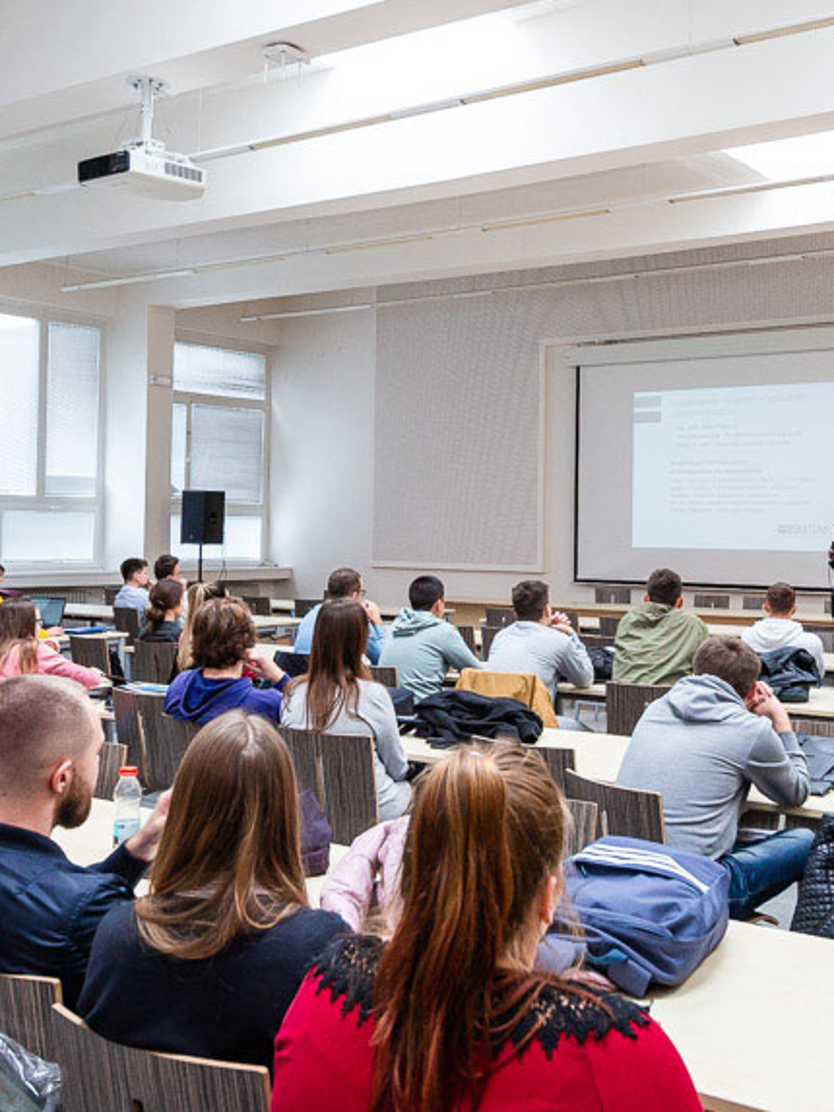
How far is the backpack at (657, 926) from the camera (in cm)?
224.0
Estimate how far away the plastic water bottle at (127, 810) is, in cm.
360.4
